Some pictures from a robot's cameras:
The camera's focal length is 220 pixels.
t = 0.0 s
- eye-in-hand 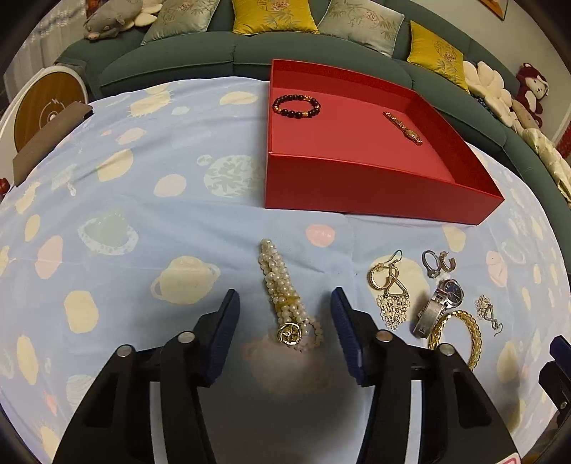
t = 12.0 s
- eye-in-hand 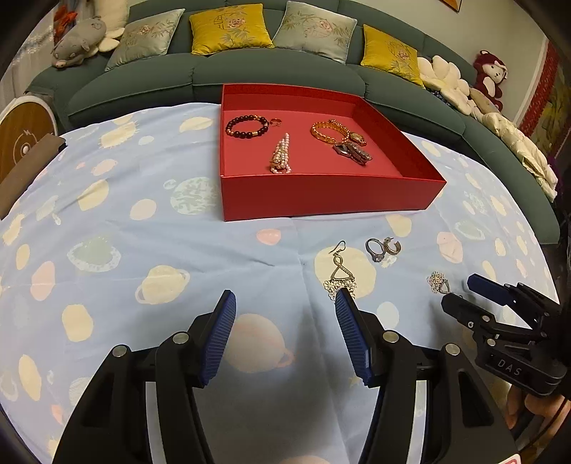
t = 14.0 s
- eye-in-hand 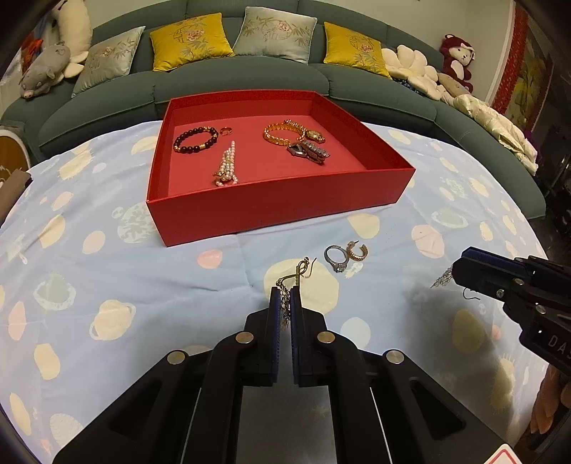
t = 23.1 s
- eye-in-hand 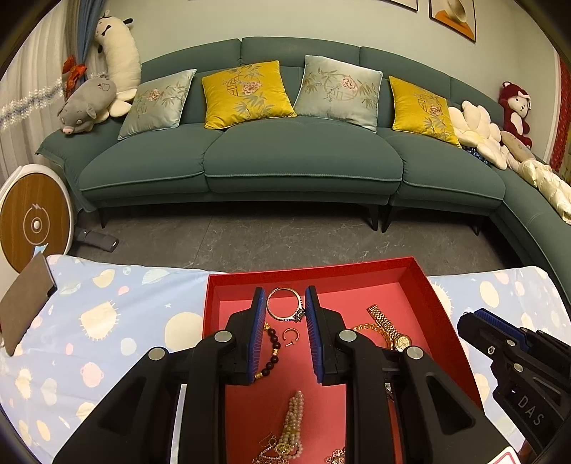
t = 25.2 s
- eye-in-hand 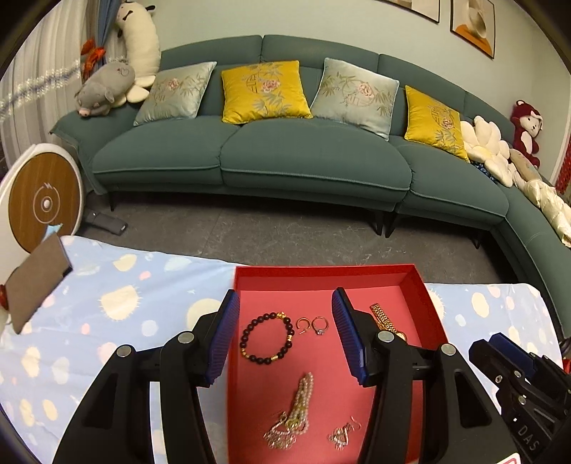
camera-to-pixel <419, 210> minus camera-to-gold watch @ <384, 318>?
roughly 54.9 centimeters
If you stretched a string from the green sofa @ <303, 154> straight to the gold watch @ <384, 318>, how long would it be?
roughly 60.8 centimeters
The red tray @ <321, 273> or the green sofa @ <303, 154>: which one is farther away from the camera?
the green sofa
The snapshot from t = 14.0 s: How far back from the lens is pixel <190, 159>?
roughly 23.0 centimeters
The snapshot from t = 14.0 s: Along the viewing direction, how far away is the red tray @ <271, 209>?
roughly 16.6 centimeters
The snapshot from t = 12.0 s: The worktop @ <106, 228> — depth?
roughly 16.1 centimeters
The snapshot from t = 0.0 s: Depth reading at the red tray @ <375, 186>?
roughly 13.5 centimeters
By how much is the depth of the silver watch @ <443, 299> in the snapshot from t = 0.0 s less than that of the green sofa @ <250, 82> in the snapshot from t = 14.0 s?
55.4 centimeters
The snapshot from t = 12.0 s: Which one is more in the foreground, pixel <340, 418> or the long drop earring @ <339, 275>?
pixel <340, 418>
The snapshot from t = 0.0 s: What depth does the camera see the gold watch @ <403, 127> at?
roughly 25.7 centimeters
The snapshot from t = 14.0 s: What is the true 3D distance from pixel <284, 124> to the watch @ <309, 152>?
roughly 9.0 centimeters
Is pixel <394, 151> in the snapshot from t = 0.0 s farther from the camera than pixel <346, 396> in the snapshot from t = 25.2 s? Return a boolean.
true
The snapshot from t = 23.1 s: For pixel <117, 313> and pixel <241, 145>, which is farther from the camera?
pixel <241, 145>
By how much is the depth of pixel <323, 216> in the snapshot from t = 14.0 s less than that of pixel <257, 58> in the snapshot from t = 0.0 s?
39.9 centimeters
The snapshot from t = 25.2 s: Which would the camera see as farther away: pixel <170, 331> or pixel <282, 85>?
pixel <282, 85>
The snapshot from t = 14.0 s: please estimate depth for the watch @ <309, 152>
roughly 25.0 centimeters
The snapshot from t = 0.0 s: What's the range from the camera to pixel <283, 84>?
roughly 26.7 centimeters
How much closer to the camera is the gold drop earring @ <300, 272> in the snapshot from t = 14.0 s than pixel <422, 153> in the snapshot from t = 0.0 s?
7.5 centimeters
